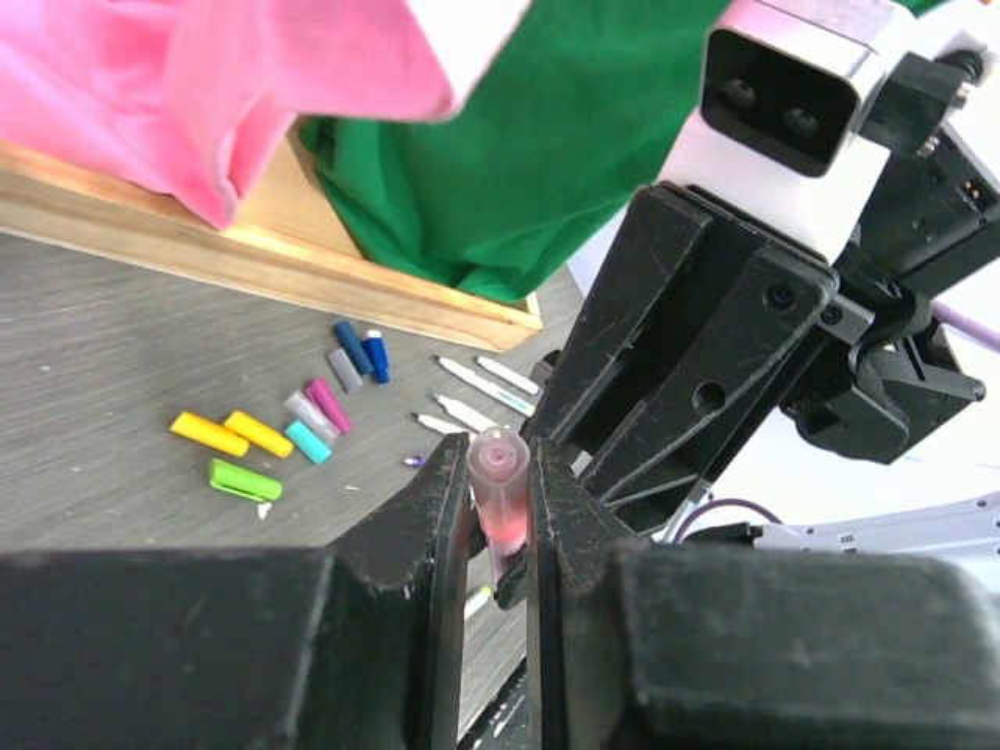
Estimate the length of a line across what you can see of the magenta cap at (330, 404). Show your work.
True size: about 4.0 cm
Endpoints: (311, 382), (351, 428)
Size in the image = sqrt((351 - 311)^2 + (428 - 382)^2) = 61 px
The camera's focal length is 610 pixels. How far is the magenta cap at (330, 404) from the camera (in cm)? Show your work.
Distance from the camera = focal length * true size / size in the image = 610 * 4.0 / 61 = 40.0 cm
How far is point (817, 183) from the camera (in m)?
0.172
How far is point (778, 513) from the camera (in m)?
0.788
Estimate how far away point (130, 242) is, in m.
0.332
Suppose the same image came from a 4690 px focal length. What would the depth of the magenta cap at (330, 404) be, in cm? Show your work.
Distance from the camera = focal length * true size / size in the image = 4690 * 4.0 / 61 = 307.5 cm
